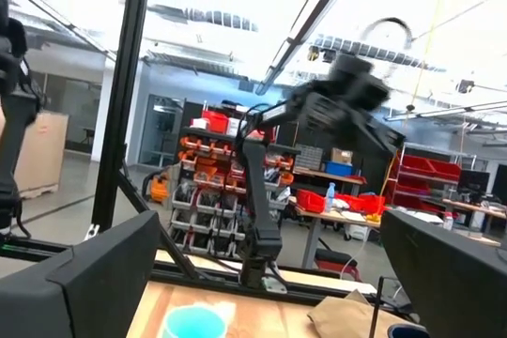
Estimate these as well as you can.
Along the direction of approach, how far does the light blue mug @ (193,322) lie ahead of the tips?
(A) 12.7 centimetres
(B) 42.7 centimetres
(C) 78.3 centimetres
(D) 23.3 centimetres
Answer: D
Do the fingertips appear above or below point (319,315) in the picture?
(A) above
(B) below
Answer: A
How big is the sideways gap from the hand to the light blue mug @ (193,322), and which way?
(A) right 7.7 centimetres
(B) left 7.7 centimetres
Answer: B
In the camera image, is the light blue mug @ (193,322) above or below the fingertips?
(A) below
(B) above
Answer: A
